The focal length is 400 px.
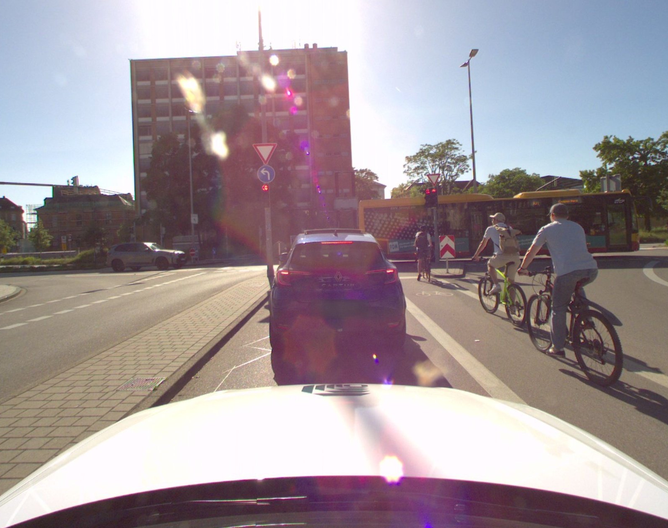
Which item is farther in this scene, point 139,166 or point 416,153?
point 139,166

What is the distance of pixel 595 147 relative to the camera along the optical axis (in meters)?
47.2

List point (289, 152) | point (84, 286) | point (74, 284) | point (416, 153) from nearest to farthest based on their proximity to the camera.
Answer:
point (84, 286) → point (74, 284) → point (289, 152) → point (416, 153)

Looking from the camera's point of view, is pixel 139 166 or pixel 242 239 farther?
pixel 139 166

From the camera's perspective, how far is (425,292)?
10.3 m

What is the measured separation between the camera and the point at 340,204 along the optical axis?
189 ft

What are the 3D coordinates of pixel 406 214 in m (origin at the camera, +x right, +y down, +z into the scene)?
(3.86, -2.68, 21.66)

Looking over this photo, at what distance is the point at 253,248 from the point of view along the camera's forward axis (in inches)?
2136

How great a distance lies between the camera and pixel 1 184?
21788 millimetres

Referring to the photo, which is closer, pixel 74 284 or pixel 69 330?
pixel 69 330

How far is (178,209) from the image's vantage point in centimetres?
5207

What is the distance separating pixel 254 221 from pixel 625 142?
43.8 metres

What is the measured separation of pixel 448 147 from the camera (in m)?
64.6

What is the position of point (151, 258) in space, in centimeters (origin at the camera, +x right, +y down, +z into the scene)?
(-1109, -37, 2445)

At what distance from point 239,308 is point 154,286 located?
24.8 ft

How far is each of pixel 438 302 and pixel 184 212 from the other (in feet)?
160

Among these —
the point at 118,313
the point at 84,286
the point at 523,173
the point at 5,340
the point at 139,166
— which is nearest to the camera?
the point at 5,340

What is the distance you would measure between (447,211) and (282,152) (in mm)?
37746

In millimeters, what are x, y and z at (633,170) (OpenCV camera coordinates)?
(32184, -9962, 43294)

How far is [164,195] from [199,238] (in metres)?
8.96

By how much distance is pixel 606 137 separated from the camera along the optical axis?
44970 millimetres

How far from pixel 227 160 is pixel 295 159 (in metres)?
9.73

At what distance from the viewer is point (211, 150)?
50.4 meters
